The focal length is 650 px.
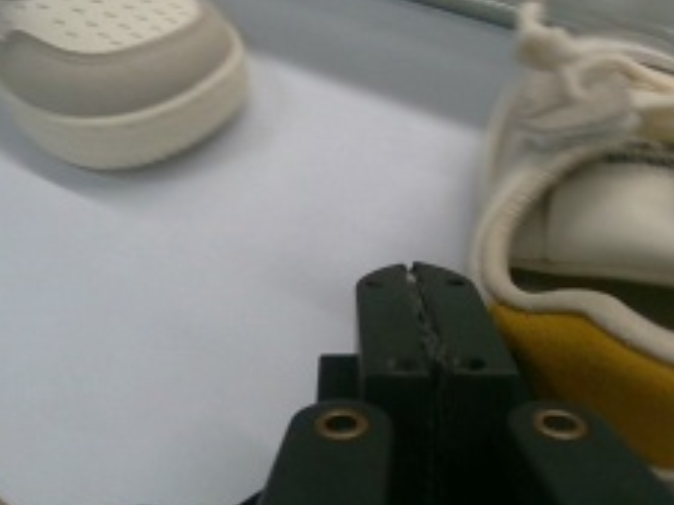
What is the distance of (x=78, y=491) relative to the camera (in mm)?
139

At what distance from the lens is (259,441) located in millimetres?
145

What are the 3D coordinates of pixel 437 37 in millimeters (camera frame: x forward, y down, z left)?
(252, -83, -39)

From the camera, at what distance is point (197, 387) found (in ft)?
0.508

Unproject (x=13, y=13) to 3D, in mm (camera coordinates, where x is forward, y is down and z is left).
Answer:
(188, -68, 91)

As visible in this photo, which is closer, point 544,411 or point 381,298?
point 544,411

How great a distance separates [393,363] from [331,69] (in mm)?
180

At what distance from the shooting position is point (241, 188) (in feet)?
0.655

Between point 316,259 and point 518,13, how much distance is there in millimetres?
142

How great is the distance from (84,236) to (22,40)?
57 millimetres

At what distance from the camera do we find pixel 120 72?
0.181 metres

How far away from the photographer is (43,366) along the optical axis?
160 millimetres

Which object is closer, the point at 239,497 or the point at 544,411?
the point at 544,411

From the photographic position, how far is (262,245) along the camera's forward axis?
0.604 ft

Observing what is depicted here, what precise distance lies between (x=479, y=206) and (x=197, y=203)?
0.276 ft

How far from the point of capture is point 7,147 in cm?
21.6

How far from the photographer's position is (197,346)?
0.162 metres

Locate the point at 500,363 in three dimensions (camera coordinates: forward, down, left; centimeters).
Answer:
(7.7, 1.3, -2.0)

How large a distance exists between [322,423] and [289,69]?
190 millimetres

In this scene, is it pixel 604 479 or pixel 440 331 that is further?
pixel 440 331

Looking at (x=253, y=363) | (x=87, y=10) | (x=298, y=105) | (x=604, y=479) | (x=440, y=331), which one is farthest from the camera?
(x=298, y=105)

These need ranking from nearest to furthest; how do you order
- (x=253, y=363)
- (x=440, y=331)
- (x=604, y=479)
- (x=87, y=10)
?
(x=604, y=479) → (x=440, y=331) → (x=253, y=363) → (x=87, y=10)

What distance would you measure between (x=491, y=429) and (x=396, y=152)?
0.143m
